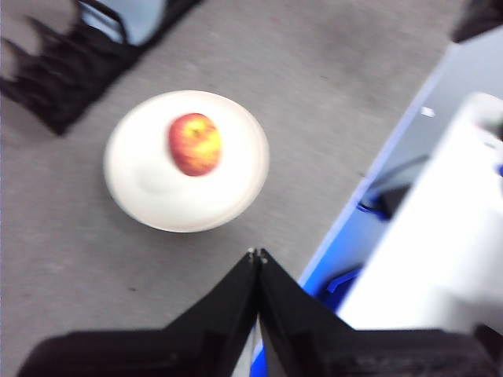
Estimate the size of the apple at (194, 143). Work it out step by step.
Real span ~ 7.8 cm
Edge pixels: (189, 114), (200, 175)
Apparent span = sqrt((200 - 189)**2 + (175 - 114)**2) = 62 px
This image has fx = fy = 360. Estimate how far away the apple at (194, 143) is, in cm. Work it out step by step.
Distance from the camera = focal length * real span / apparent span = 360 * 7.8 / 62 = 45.3 cm
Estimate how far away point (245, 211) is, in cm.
45.6
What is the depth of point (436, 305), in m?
0.40
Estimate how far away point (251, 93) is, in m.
0.53
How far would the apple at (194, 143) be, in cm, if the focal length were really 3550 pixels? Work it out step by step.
Distance from the camera = focal length * real span / apparent span = 3550 * 7.8 / 62 = 446.6 cm
